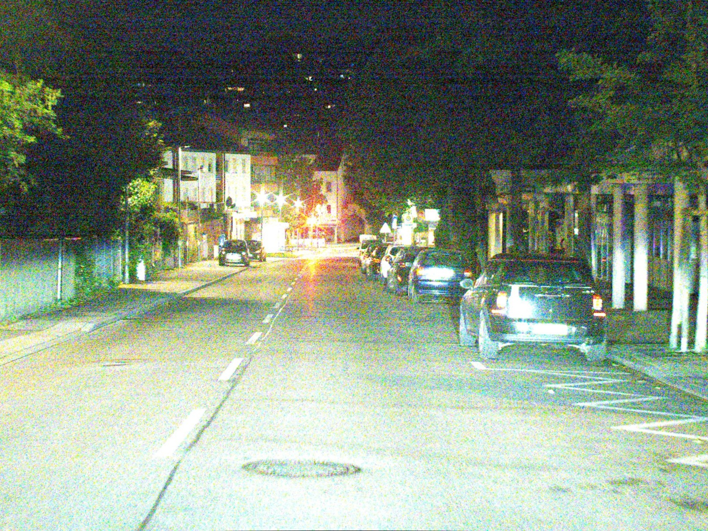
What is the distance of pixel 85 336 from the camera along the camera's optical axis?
25.2 metres

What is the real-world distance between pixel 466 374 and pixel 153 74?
23.4 m

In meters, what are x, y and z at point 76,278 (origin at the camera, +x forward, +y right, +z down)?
(33.46, -6.13, 0.29)

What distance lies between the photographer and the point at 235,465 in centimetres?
1032

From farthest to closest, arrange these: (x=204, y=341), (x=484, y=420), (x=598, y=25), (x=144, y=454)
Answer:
1. (x=598, y=25)
2. (x=204, y=341)
3. (x=484, y=420)
4. (x=144, y=454)

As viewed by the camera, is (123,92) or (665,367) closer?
(665,367)

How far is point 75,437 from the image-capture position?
1178 cm

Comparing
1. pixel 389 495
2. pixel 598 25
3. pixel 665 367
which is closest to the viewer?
pixel 389 495

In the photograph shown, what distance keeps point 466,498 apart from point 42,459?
3.22 meters

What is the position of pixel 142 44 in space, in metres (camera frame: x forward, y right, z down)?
(40.56, -5.66, -5.90)

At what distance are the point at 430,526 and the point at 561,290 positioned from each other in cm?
1223

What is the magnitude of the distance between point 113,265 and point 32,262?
1482 centimetres

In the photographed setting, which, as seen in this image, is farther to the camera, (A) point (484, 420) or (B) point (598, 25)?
(B) point (598, 25)

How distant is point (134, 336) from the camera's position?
2549cm

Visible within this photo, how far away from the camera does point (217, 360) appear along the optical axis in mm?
19777

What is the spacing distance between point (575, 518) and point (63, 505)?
292cm

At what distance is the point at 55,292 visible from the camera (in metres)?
30.1

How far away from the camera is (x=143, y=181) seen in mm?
42309

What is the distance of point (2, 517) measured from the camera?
824 centimetres

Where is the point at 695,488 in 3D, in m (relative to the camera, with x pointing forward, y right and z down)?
(9.75, 2.19, 1.42)

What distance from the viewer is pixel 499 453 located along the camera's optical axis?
1120 centimetres

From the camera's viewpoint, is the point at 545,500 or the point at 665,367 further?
the point at 665,367

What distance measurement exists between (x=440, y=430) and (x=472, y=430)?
263 mm
